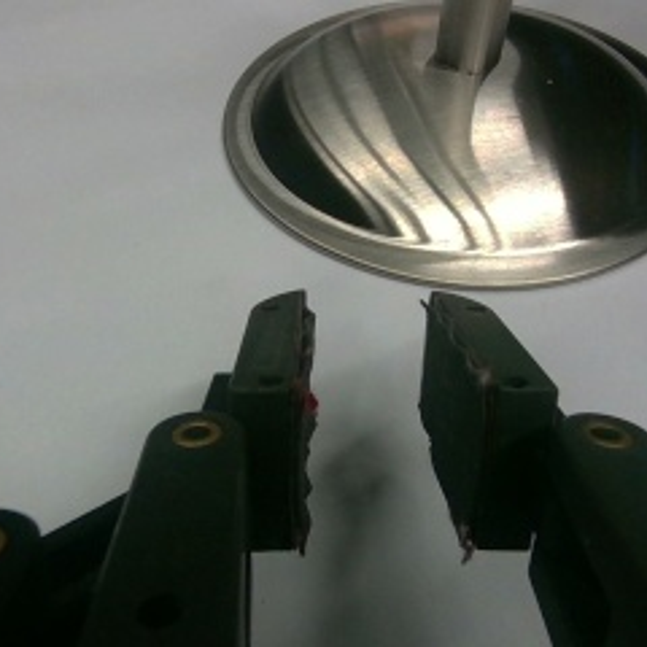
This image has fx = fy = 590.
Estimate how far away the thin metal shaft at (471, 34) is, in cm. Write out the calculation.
Actual size ≈ 1.6 cm
Opposite edges: (440, 29), (502, 39)
Size in the image = √((502 - 440)² + (39 - 29)²) = 63 px
Depth = focal length × actual size / size in the image = 590 × 1.6 / 63 = 15.0 cm
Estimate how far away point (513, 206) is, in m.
0.153
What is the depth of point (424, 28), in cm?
20.7
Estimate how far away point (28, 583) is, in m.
0.053
